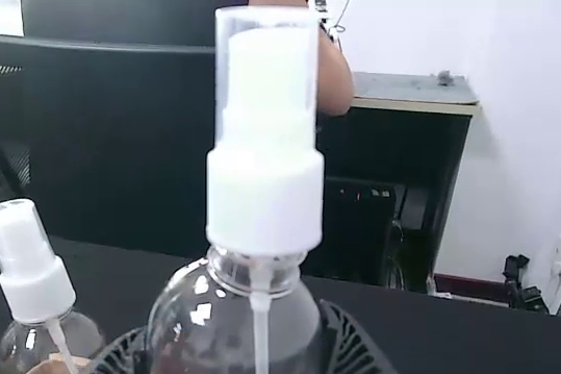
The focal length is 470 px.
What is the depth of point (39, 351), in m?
0.17
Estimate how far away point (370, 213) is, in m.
1.28
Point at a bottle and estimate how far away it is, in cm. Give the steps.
Position in the image: (47, 327)
Endpoints: (33, 203), (51, 353)
Apparent span = sqrt((51 - 33)^2 + (353 - 203)^2) = 151 px
True span: about 5.6 cm
Distance = focal length * true span / apparent span = 470 * 5.6 / 151 = 17.4 cm
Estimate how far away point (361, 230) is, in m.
1.31
